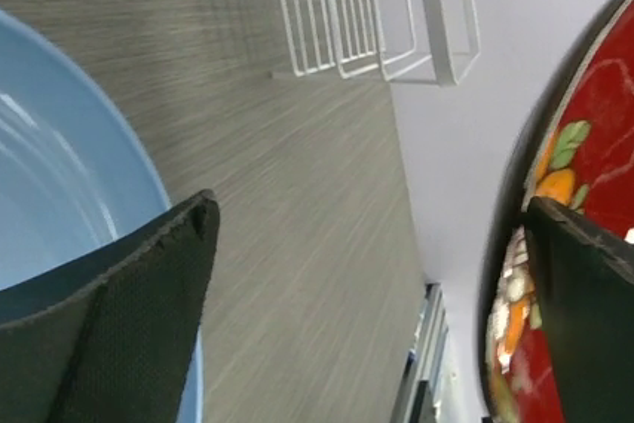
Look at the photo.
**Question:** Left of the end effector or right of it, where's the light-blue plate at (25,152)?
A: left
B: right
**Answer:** A: left

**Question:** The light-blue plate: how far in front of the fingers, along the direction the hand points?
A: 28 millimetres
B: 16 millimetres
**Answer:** B: 16 millimetres

